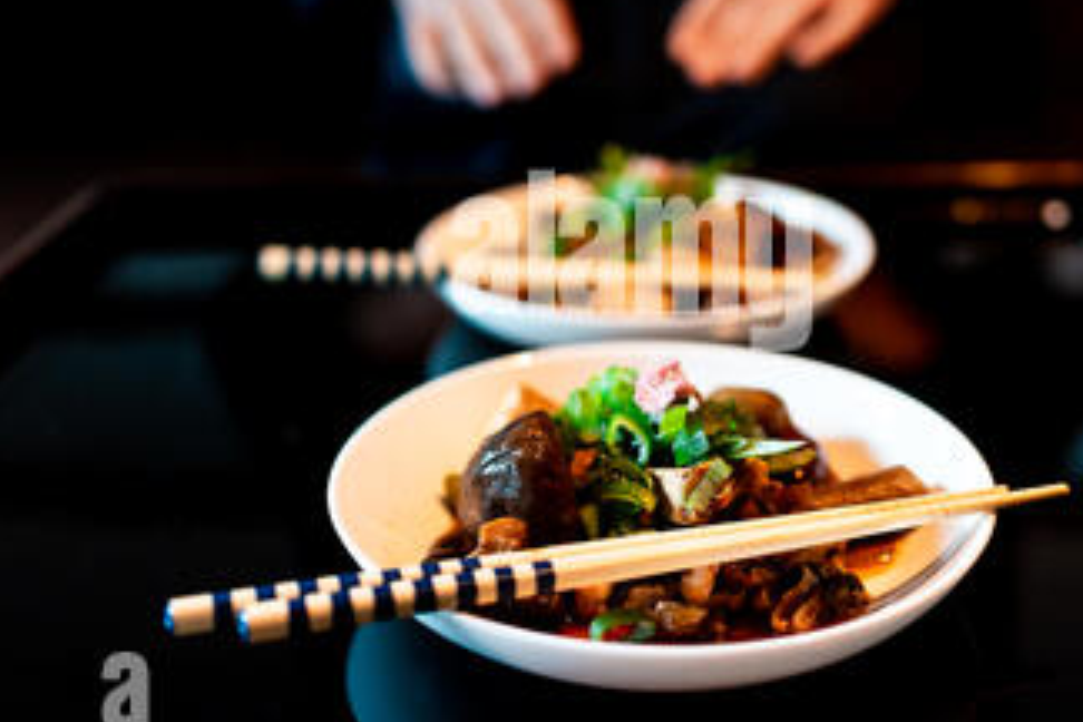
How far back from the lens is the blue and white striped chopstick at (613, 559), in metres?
Approximately 0.56 metres.
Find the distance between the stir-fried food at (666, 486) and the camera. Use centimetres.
I'd estimate 60 centimetres.
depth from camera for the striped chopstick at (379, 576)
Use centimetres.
Its depth is about 54 centimetres.
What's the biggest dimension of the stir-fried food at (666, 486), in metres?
It's 0.12 metres long.
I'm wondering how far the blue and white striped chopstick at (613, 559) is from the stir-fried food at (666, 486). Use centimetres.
I get 4 centimetres.
